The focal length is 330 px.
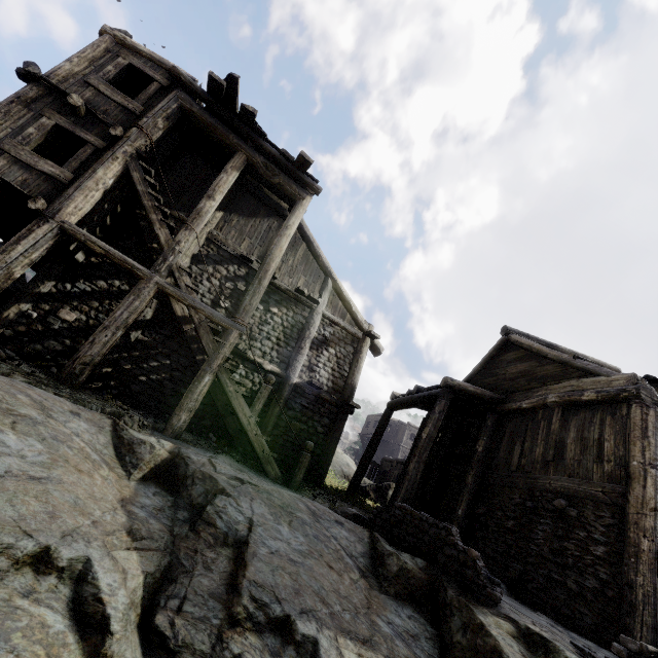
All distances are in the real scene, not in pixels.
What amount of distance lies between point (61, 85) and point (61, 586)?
418 inches

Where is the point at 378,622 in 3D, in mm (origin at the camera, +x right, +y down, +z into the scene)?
(758, 4461, 5000)

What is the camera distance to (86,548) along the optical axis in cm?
386

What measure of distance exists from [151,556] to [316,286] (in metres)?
9.79

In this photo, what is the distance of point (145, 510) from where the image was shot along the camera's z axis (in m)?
5.22

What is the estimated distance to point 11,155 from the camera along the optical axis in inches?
290

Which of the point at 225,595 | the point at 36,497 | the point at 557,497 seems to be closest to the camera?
the point at 36,497

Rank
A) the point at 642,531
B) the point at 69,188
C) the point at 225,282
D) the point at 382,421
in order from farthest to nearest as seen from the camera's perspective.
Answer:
the point at 382,421 → the point at 225,282 → the point at 69,188 → the point at 642,531

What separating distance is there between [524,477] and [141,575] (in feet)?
31.2

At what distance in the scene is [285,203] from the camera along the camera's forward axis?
40.9 feet

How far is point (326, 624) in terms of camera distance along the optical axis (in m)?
4.54

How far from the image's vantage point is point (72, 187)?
7652mm

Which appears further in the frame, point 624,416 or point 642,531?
point 624,416

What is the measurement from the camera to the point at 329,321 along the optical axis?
1288 cm

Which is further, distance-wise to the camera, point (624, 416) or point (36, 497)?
point (624, 416)

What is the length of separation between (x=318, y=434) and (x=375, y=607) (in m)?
6.55

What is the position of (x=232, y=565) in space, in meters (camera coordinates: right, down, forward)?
(-1.48, 3.66, 5.07)

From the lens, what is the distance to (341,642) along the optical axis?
4418 mm

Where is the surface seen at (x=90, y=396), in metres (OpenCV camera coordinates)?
(-5.08, 1.44, 7.03)

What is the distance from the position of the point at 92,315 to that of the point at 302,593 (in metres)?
8.76

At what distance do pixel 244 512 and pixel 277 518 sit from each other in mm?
622

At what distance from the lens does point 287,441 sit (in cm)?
1111
